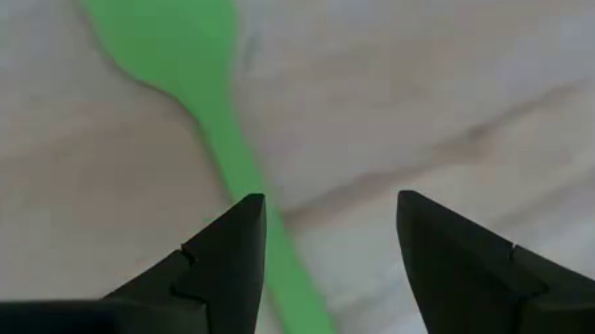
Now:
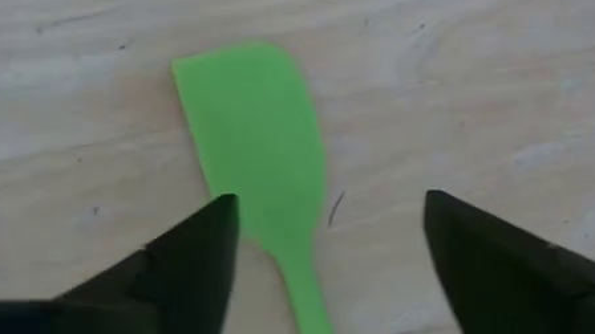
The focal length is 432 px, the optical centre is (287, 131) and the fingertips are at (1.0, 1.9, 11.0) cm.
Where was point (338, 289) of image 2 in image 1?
[263, 140]
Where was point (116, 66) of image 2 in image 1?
out of view
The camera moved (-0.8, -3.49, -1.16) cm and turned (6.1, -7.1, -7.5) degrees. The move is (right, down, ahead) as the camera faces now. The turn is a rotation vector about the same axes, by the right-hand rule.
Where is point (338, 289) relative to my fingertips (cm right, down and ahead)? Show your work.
Match in image 1: (263, 140)
Lens distortion: small
With the camera's turn undone = (263, 140) rotated by (-6.1, 7.1, 7.5) degrees = (313, 187)
Disparity in y = 187 − 289 = -102 px
Pixels from centre = 187 − 131 = 56 px
Depth = (focal length × move down − pixels from centre × move ahead) ÷ disparity = (432 × (-3.49) − 56 × (-1.16)) ÷ (-102) = (-1507.68 − (-64.96)) ÷ (-102) = -1442.72 ÷ (-102) = 14.1 cm
Right of the camera = (x − centre x) × depth ÷ focal length = (338 − 287) × 14.1 ÷ 432 = 1.7 cm
Down from the camera = (y − centre y) × depth ÷ focal length = (289 − 131) × 14.1 ÷ 432 = 5.2 cm
From the fingertips = (right, down, depth) − fingertips = (1.7, 5.2, 14.1) − (1.0, 1.9, 11.0) = (0.7, 3.3, 3.1) cm
Would the fingertips close on that exact spot? no
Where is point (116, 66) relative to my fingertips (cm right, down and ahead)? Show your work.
Match in image 1: out of view, so can't triangulate
Depth by eye ≈ 11.4 cm
Right of the camera = (x − centre x) × depth ÷ focal length = (116 − 287) × 11.4 ÷ 432 = -4.5 cm
Down from the camera = (y − centre y) × depth ÷ focal length = (66 − 131) × 11.4 ÷ 432 = -1.7 cm
From the fingertips = (right, down, depth) − fingertips = (-4.5, -1.7, 11.4) − (1.0, 1.9, 11.0) = (-5.5, -3.6, 0.4) cm
Would the fingertips close on that exact spot? no
